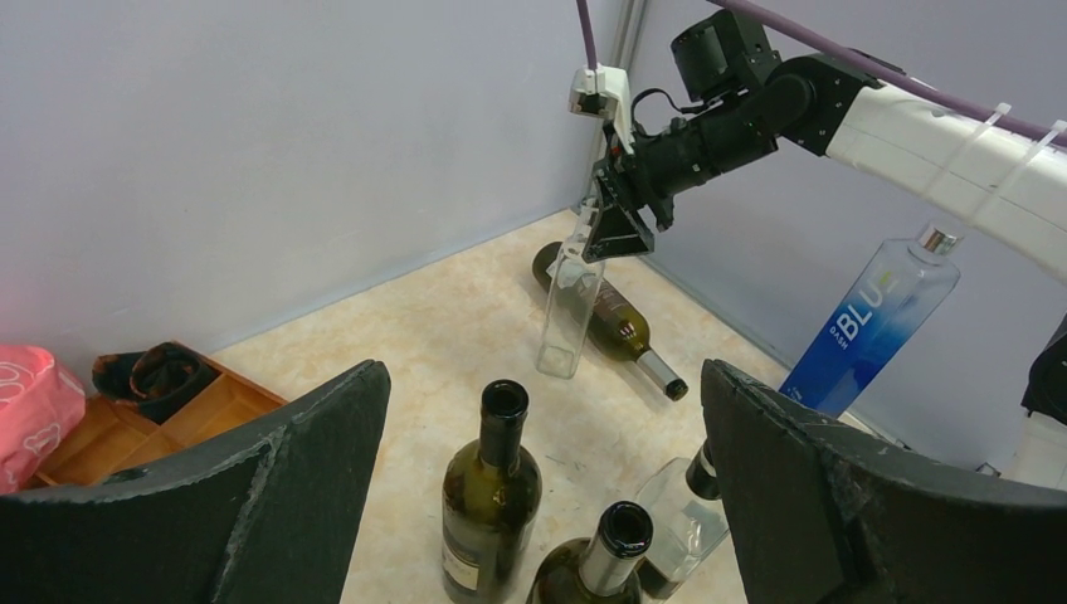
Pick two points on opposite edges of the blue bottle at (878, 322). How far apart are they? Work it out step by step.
Real span ≈ 7.9 cm
Edges: (844, 297), (905, 343)
Span in pixels = √((905 − 844)² + (343 − 297)²) = 76 px
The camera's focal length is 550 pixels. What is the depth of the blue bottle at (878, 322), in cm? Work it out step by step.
Distance = focal length × real span / span in pixels = 550 × 7.9 / 76 = 57.2 cm
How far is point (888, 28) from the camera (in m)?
0.61
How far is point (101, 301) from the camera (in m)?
0.57
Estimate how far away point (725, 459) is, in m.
0.13
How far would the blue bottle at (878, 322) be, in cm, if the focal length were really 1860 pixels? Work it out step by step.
Distance = focal length × real span / span in pixels = 1860 × 7.9 / 76 = 193.3 cm
